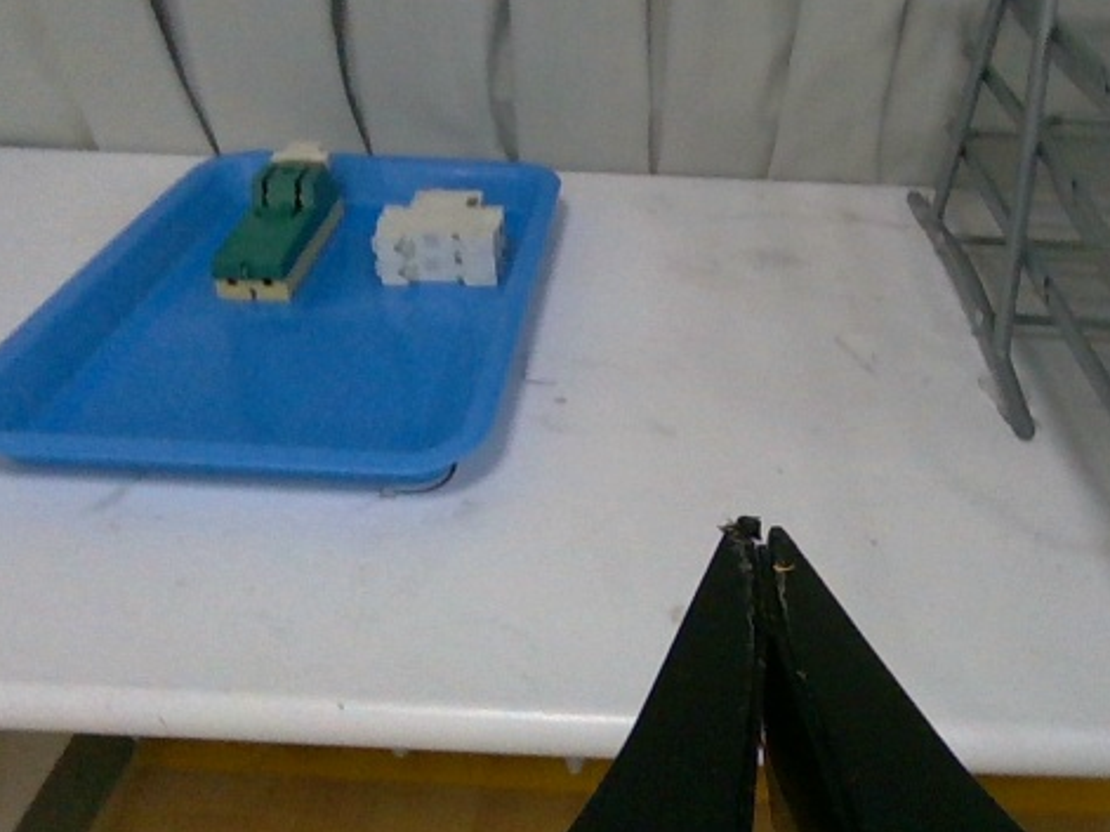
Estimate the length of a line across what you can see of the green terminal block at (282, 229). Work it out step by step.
True size ≈ 5.2 cm
Edges: (248, 212), (319, 249)
Size in the image = √((319 − 248)² + (249 − 212)²) = 80 px
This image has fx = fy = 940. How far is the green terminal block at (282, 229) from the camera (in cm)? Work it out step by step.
Distance from the camera = focal length × true size / size in the image = 940 × 5.2 / 80 = 61.1 cm
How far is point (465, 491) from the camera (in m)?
0.45
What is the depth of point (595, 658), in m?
0.38
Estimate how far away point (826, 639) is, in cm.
8.0
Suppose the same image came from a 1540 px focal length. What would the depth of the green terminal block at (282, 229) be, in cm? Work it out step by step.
Distance from the camera = focal length × true size / size in the image = 1540 × 5.2 / 80 = 100.1 cm
